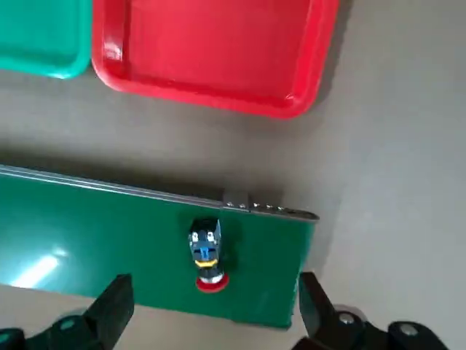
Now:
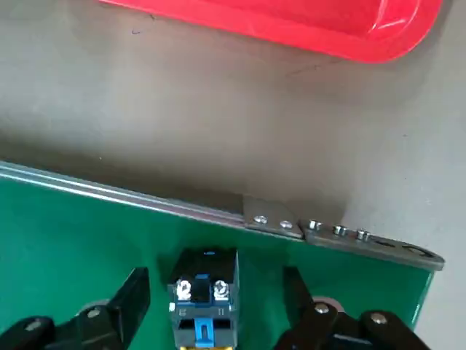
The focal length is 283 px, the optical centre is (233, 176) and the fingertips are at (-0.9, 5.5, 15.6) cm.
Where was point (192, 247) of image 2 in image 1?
[197, 218]
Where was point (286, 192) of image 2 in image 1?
[249, 185]
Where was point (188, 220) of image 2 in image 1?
[195, 206]
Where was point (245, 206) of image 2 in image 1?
[224, 196]
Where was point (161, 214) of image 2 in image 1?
[182, 204]
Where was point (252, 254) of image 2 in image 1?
[226, 221]
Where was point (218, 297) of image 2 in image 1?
[209, 239]
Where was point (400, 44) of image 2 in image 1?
[297, 111]
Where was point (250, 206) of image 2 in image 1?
[226, 196]
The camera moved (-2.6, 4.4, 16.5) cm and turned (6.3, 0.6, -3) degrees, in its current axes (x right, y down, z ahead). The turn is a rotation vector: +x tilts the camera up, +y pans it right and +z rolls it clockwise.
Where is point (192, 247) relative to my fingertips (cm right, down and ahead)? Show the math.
In image 1: (197, 218)
Lens distortion: small
Without the rotation = (197, 218) rotated by (-6.3, -0.6, 3) degrees = (190, 248)
Parallax in x = 190 - 192 = -2 px, too small to triangulate
Depth: about 15.5 cm
Right of the camera = (x - centre x) * depth / focal length = (192 - 233) * 15.5 / 283 = -2.2 cm
Down from the camera = (y - centre y) * depth / focal length = (247 - 176) * 15.5 / 283 = 3.9 cm
Offset = (right, down, depth) - fingertips = (-2.2, 3.9, 15.5) - (-0.9, 5.5, 15.6) = (-1.3, -1.6, -0.1) cm
Would the fingertips close on that exact spot? maybe
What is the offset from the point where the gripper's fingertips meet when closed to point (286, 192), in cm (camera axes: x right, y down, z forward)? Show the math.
In image 1: (249, 185)
Lens distortion: small
Without the rotation = (249, 185) rotated by (-6.3, -0.6, 3) degrees = (245, 217)
Parallax in x = 245 - 286 = -41 px
Pixels from centre = 245 - 233 = 12 px
Depth = (focal length * move right - pixels from centre * move ahead) / parallax = (283 * (-2.6) - 12 * 16.5) / (-41) = (-735.8 - 198) / (-41) = -933.8 / (-41) = 22.8 cm
Right of the camera = (x - centre x) * depth / focal length = (286 - 233) * 22.8 / 283 = 4.3 cm
Down from the camera = (y - centre y) * depth / focal length = (192 - 176) * 22.8 / 283 = 1.3 cm
Offset = (right, down, depth) - fingertips = (4.3, 1.3, 22.8) - (-0.9, 5.5, 15.6) = (5.2, -4.2, 7.2) cm
Would the fingertips close on that exact spot? no
